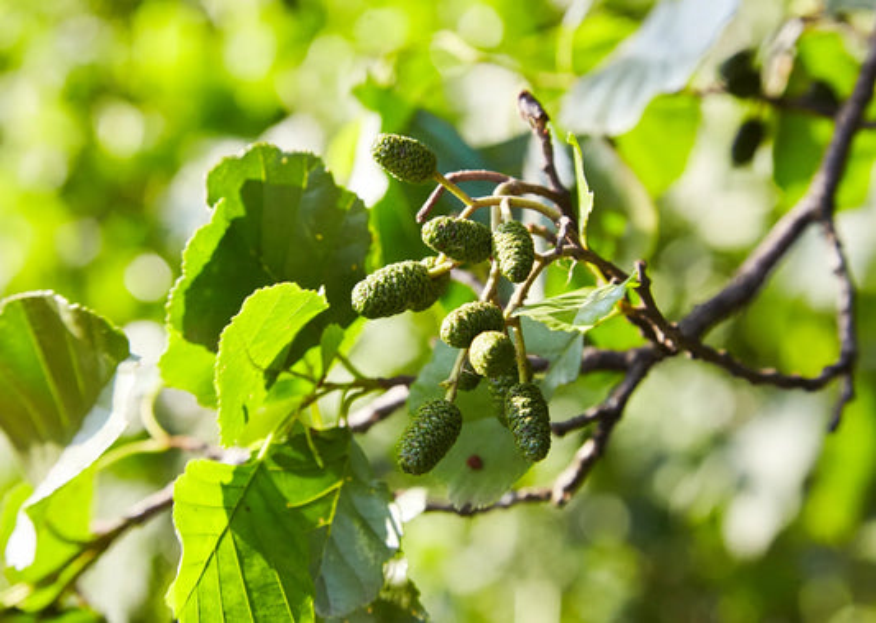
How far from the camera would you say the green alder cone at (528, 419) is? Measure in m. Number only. 0.277
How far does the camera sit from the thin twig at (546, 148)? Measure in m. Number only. 0.320
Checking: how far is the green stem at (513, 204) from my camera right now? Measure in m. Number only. 0.296
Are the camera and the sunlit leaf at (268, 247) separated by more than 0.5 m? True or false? False
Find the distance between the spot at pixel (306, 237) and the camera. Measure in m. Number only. 0.331
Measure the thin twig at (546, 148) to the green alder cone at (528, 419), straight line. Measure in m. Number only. 0.075
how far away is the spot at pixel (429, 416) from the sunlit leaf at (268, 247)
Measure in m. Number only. 0.068
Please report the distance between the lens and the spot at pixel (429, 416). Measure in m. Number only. 0.288
